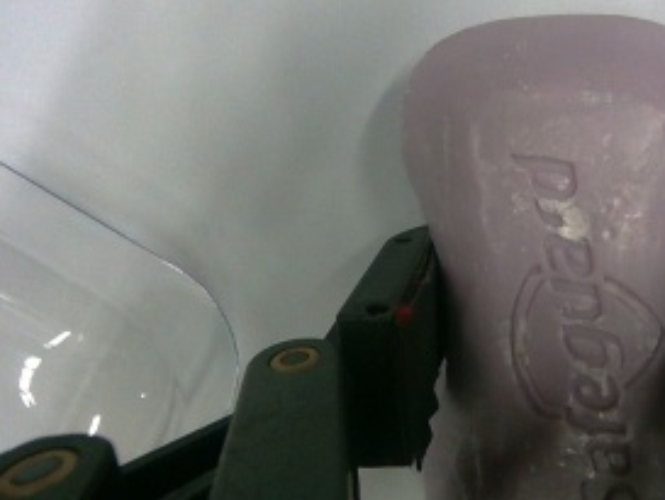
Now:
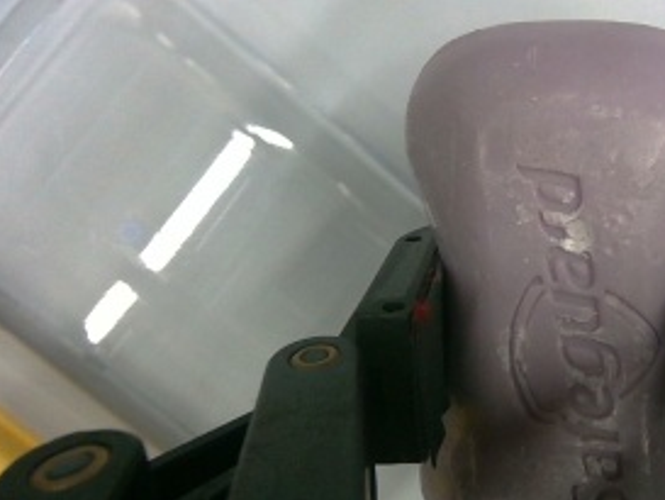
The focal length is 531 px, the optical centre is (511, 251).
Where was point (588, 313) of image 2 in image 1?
moved
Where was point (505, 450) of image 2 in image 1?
moved
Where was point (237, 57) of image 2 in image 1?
out of view
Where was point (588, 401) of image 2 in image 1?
moved
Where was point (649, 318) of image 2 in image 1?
moved
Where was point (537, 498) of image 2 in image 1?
moved
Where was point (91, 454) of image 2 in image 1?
on the gripper
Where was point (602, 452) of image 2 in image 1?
moved
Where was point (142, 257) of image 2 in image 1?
out of view
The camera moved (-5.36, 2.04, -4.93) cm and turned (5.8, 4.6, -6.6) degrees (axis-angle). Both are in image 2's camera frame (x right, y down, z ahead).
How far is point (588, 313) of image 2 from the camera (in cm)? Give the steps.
In image 1: it moved, so can't triangulate
Depth by eye ≈ 7.8 cm
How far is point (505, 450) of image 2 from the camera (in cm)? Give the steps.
In image 1: it moved, so can't triangulate
Depth by eye ≈ 8.2 cm
